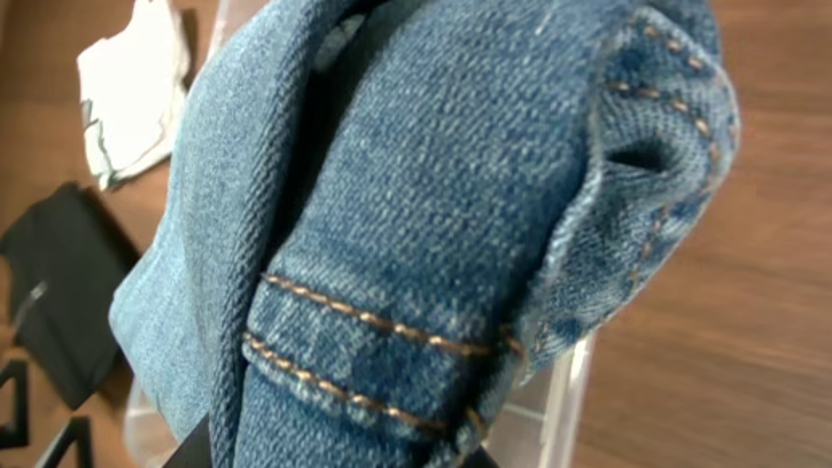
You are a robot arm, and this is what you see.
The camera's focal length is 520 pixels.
narrower than 8 cm, the black garment located at 66,251?
[A] Yes
[B] No
B
Where along the depth axis is the container located at 528,444, counting from the camera?
[A] 7.4 cm
[B] 16.3 cm
[C] 35.6 cm
C
Estimate the distance that separates the jeans located at 457,142 and the black garment located at 66,251.
[A] 111.5 cm
[B] 31.6 cm
[C] 16.8 cm
[D] 59.4 cm
D
Looking at this photo, is the black garment located at 66,251 or the jeans farther from where the picture was taken?
[A] the black garment
[B] the jeans
A
